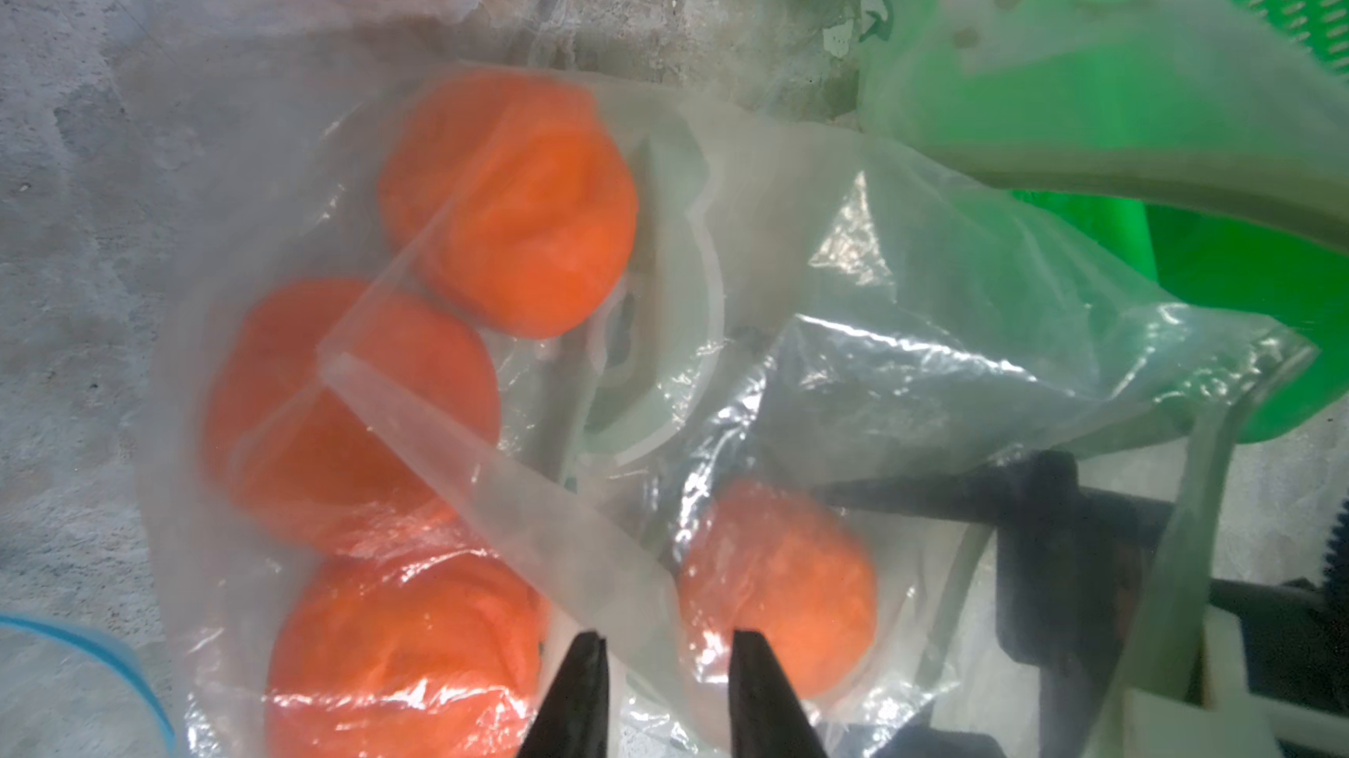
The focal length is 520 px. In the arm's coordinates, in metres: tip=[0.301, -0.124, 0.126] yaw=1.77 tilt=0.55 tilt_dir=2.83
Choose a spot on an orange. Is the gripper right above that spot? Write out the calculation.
Orange: pixel (404, 673)
Going straight down, the gripper lands at: (582, 491)
Error right in the image ~ -0.055 m
Error up in the image ~ -0.030 m
Image right, in the arm's axes = (cos(yaw), sin(yaw)) = (cos(1.77), sin(1.77)) = (-0.198, 0.980)
Image up, in the arm's axes = (-sin(yaw), cos(yaw)) = (-0.980, -0.198)
Move = error right * image right + error up * image up = -0.055 * (-0.198, 0.980) + (-0.030) * (-0.980, -0.198) = (0.040, -0.048) m
Goal = tip + move = (0.301, -0.124) + (0.040, -0.048) = (0.341, -0.172) m
Distance to move = sqrt(0.040**2 + (-0.048)**2) = 0.062 m
Lined up (within 0.02 m)? 0.062 >= 0.02, so no
